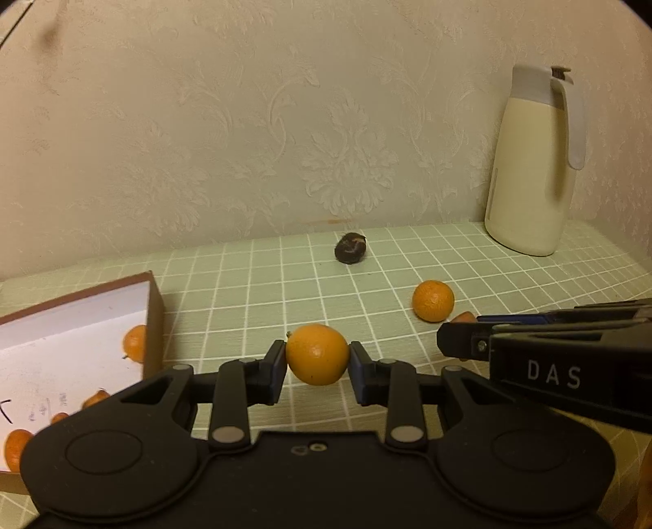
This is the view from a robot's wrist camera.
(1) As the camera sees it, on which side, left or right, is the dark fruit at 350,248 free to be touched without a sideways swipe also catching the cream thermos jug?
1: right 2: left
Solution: 2: left
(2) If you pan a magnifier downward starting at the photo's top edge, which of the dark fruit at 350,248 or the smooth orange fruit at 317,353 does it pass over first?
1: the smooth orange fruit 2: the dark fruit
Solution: 2: the dark fruit
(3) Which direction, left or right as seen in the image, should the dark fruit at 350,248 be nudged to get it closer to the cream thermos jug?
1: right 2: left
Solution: 1: right
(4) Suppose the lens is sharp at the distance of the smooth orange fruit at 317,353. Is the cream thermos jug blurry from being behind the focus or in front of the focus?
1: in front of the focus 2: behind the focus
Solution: 2: behind the focus
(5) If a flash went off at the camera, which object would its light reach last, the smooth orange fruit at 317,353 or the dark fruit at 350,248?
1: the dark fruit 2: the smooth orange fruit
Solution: 1: the dark fruit
